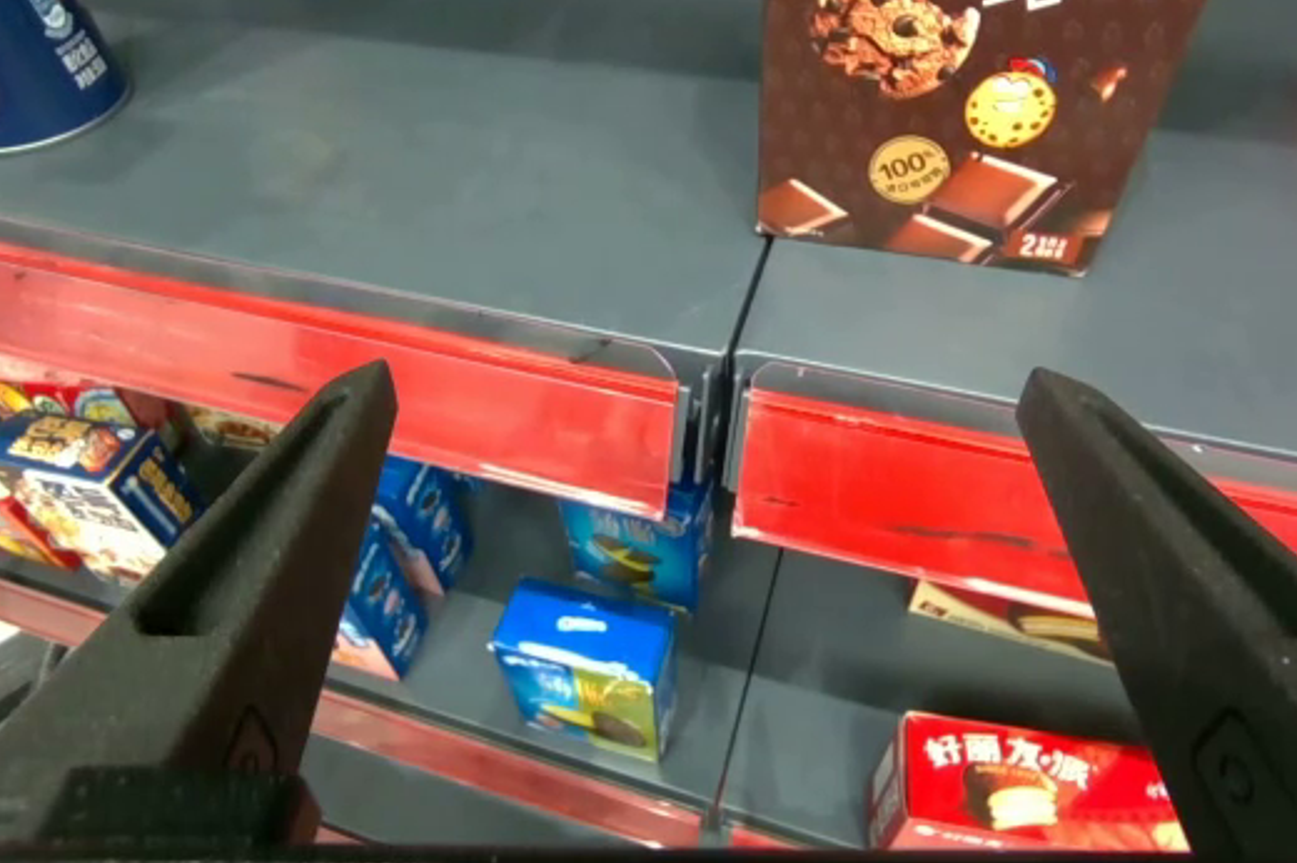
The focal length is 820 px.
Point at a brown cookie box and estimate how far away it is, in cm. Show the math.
Location: (971, 93)
Endpoints: (761, 112), (1150, 121)
Apparent size = sqrt((1150 - 761)^2 + (121 - 112)^2) = 389 px
Physical size ≈ 9.2 cm
Distance from the camera = focal length * physical size / apparent size = 820 * 9.2 / 389 = 19.4 cm
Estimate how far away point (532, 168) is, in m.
0.27
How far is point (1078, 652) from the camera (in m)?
0.54
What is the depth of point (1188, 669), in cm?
8.5
